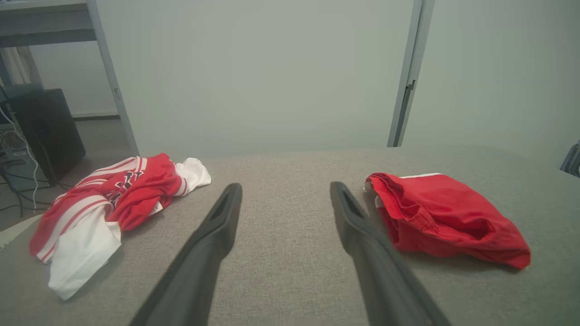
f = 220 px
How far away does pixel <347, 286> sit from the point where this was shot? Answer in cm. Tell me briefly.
Seen from the camera, pixel <347, 286> lies at a depth of 22.3 cm.
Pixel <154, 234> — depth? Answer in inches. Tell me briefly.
Pixel <154, 234> appears at a camera distance of 11.1 in.
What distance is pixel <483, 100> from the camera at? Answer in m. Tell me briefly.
In this image, the depth of pixel <483, 100> is roughly 0.850 m.
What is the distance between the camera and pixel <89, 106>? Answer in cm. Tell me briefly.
The range from the camera to pixel <89, 106> is 225.7 cm.
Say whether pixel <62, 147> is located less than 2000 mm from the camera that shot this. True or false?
true
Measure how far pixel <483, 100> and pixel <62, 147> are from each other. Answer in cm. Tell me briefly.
The segment joining pixel <483, 100> and pixel <62, 147> has a length of 215.5 cm.
